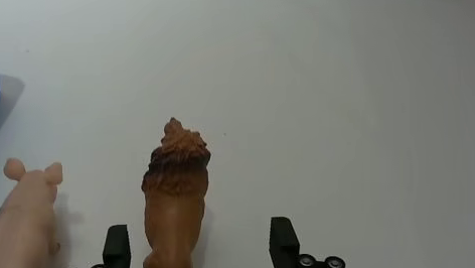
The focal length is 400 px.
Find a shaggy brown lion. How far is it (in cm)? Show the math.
Pixel: (172, 208)
Endpoints: (144, 217), (202, 224)
Span in the image = √((202 - 144)² + (224 - 217)²) = 58 px
Actual span ≈ 2.7 cm
Distance = focal length × actual span / span in the image = 400 × 2.7 / 58 = 18.6 cm
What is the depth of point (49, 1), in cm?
41.0
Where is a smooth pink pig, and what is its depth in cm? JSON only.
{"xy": [9, 243], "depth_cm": 17.5}
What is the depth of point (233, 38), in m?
0.399
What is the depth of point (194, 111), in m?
0.323
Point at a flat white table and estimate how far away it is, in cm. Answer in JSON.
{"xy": [370, 92], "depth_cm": 36.4}
